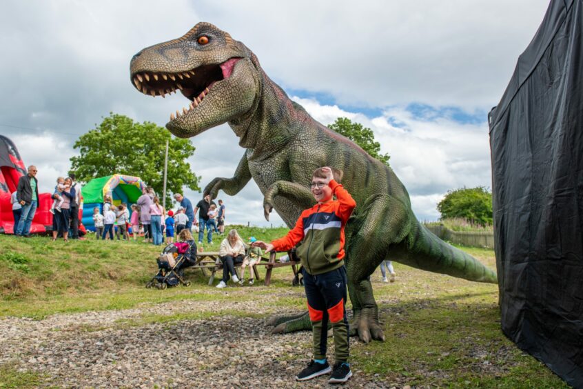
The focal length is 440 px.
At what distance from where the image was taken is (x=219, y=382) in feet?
10.4

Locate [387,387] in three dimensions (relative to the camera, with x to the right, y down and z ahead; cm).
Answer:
(66, 132, 304)

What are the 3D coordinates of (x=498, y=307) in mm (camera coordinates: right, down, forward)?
(2641, 1437, 5672)

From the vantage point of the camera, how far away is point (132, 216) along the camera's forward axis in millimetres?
15789

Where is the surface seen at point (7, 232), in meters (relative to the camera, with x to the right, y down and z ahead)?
(-7.35, 0.99, 11.52)

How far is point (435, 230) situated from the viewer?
25.8 metres

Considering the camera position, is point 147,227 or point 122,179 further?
point 122,179

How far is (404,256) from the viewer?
16.4ft

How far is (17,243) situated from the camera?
9.35 metres

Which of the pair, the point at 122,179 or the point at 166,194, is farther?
the point at 166,194

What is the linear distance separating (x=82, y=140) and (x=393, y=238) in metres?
30.5

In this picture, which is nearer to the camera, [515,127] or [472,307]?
[515,127]

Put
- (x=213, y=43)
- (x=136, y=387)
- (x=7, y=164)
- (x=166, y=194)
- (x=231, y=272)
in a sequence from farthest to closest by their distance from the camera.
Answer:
1. (x=166, y=194)
2. (x=7, y=164)
3. (x=231, y=272)
4. (x=213, y=43)
5. (x=136, y=387)

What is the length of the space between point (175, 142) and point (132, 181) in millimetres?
12948

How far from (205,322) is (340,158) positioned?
8.30 feet

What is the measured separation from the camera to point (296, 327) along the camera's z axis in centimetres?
453

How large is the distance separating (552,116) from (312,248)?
1951 mm

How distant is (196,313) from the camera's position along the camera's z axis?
6043 millimetres

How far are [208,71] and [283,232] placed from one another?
58.0 ft

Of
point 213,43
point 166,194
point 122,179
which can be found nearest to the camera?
point 213,43

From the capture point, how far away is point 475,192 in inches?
1572

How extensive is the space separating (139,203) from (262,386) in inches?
414

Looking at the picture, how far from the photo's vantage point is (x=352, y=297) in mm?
4426
